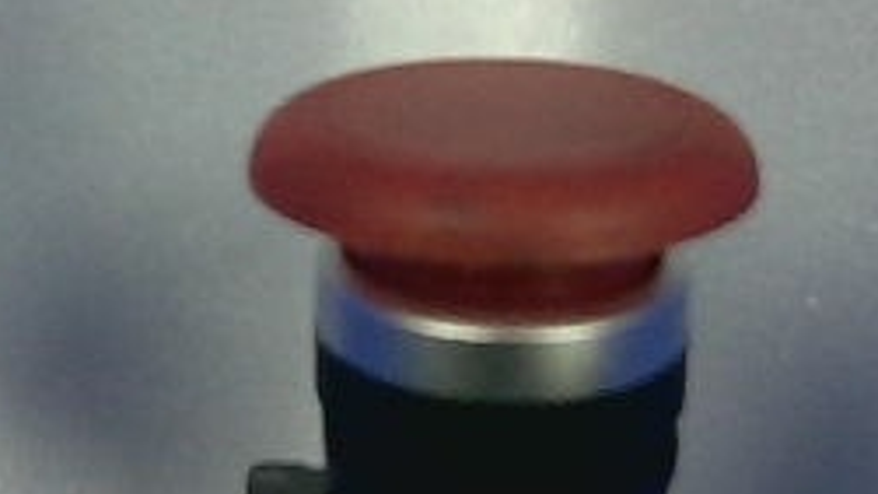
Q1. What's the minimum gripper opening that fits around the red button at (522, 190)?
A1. 42 mm

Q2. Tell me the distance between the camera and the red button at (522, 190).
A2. 129 mm

